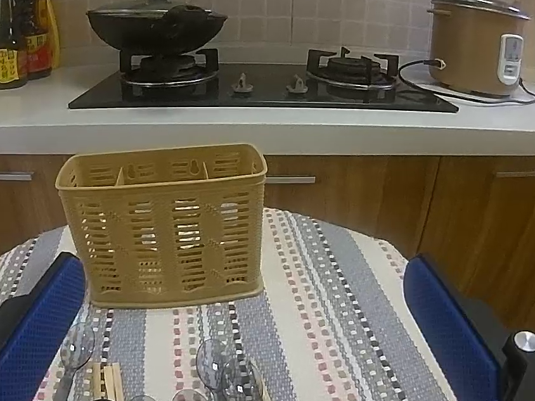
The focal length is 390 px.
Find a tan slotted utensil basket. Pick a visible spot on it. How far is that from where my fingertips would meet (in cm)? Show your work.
Where the fingertips would meet: at (250, 260), depth: about 12.9 cm
Tan slotted utensil basket: at (164, 225), depth: about 33.2 cm
Ahead = object depth - fingertip depth = 33.2 - 12.9 = 20.3 cm
Right of the fingertips: about -7.3 cm
Down from the fingertips: about 2.7 cm
Straight-line distance = sqrt(ahead^2 + right^2 + down^2) = sqrt(20.3^2 + (-7.3)^2 + 2.7^2) = 21.7 cm
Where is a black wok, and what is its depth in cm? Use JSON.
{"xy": [158, 26], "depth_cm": 69.0}
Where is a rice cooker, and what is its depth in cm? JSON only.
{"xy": [478, 45], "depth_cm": 79.3}
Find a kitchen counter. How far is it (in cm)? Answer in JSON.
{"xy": [250, 130], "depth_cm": 57.4}
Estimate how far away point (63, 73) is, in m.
0.978
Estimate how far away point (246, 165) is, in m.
0.390
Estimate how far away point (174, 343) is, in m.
0.329
